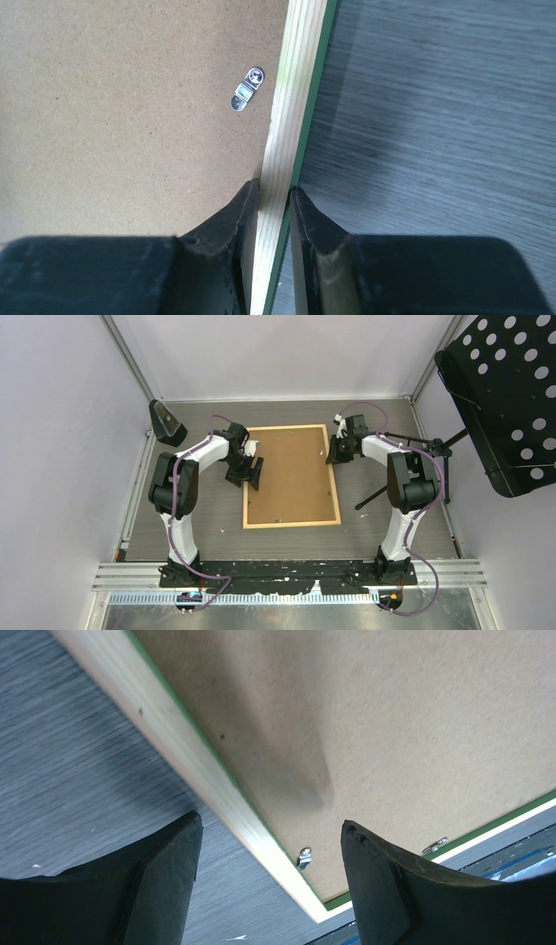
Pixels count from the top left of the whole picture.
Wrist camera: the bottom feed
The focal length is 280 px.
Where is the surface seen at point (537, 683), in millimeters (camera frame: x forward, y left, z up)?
(155, -144, 58)

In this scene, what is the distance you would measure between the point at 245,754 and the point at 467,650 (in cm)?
11.3

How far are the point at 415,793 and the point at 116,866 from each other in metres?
0.182

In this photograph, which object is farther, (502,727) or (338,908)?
(338,908)

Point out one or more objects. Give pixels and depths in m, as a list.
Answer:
- backing (393, 715): 0.142 m

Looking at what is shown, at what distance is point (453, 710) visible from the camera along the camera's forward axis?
0.151 metres

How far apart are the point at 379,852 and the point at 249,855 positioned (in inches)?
4.32

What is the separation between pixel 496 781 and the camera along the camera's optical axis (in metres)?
0.214

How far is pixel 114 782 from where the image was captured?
123 millimetres

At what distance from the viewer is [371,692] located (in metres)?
0.129

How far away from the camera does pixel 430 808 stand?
0.212m

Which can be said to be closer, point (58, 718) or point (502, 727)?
point (58, 718)

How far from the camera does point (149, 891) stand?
0.285ft

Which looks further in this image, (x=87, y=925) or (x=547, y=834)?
(x=547, y=834)

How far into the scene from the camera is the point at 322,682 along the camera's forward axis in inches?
4.70

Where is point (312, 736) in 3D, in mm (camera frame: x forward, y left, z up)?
(137, -17, 25)

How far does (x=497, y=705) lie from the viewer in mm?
159

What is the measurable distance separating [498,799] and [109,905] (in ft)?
0.918
